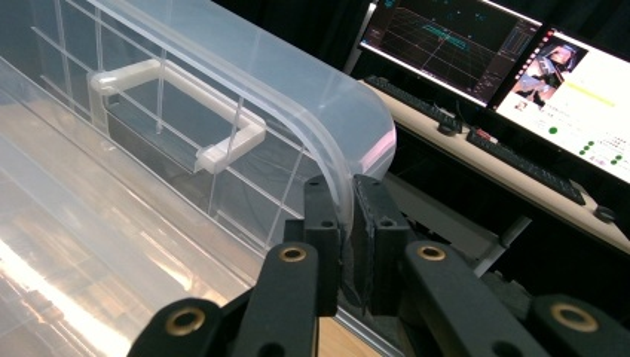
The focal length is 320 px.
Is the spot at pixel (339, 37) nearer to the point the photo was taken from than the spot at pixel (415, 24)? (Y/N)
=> N
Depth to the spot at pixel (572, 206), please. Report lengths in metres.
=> Measured from the camera, the spot at pixel (572, 206) is 1.05 m away.
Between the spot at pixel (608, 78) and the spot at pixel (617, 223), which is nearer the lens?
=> In the comparison between the spot at pixel (617, 223) and the spot at pixel (608, 78), the closer to the camera is the spot at pixel (608, 78).
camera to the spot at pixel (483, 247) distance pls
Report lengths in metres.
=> The estimated depth of the spot at pixel (483, 247) from the camera is 1.49 m.
